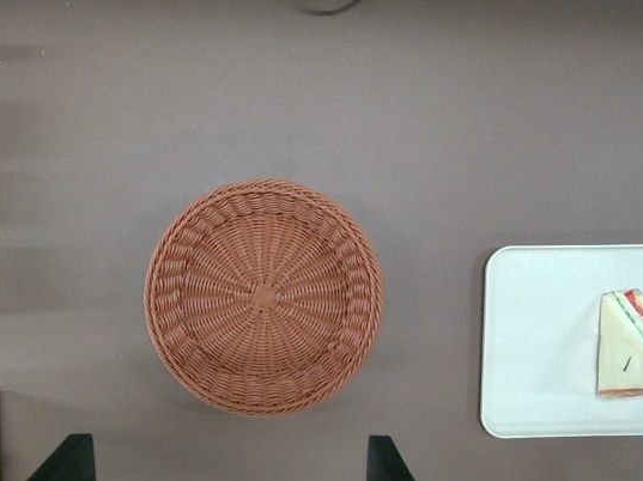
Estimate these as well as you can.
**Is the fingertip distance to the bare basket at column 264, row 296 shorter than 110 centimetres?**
Yes

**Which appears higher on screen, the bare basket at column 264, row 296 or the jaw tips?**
The bare basket at column 264, row 296

